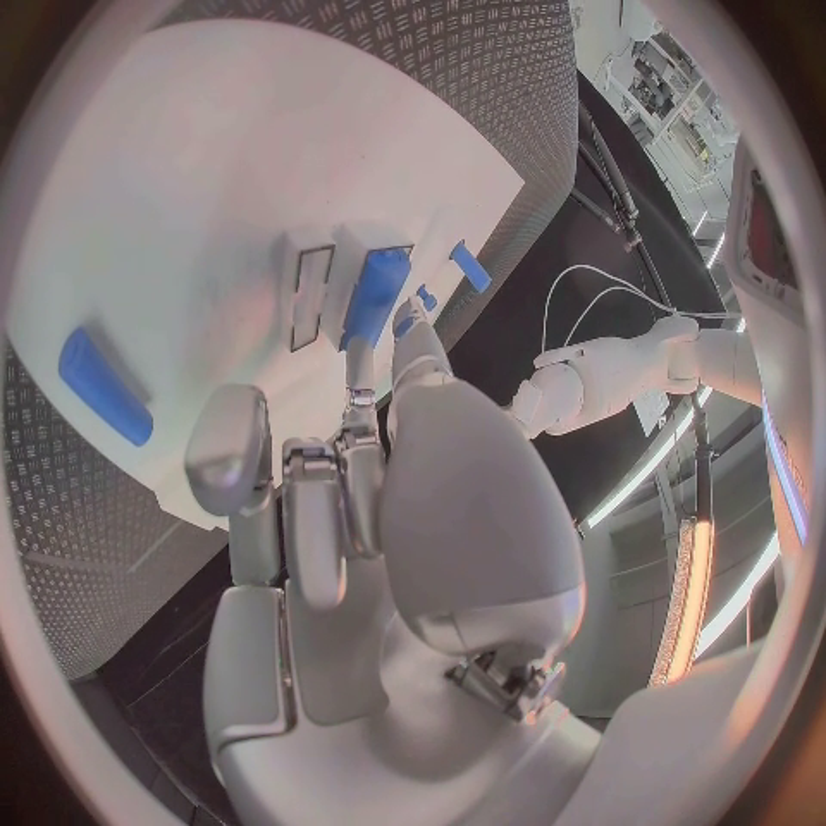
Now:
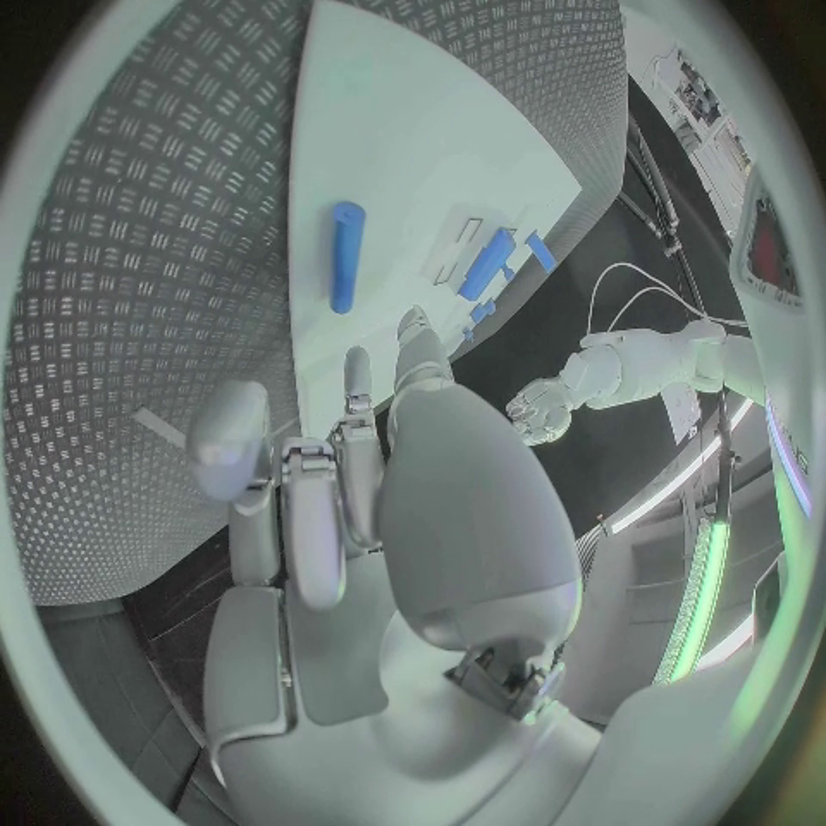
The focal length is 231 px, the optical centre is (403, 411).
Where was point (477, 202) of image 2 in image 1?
[329, 216]
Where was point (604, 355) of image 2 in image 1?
[563, 376]
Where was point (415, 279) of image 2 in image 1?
[267, 348]
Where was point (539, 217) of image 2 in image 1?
[461, 223]
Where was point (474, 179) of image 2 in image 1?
[303, 182]
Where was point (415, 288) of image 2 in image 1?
[275, 356]
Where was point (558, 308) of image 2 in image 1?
[511, 321]
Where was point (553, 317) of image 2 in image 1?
[506, 331]
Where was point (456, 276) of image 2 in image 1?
[328, 330]
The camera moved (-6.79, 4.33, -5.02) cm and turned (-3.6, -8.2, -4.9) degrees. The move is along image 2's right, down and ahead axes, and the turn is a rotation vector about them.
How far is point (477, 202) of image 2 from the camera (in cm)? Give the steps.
Same point in image 1: (329, 216)
Lens distortion: too large to triangulate
Depth by eye ≈ 13.6 cm
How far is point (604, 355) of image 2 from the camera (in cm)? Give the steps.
Same point in image 1: (563, 376)
Lens distortion: too large to triangulate
Depth by eye ≈ 31.3 cm
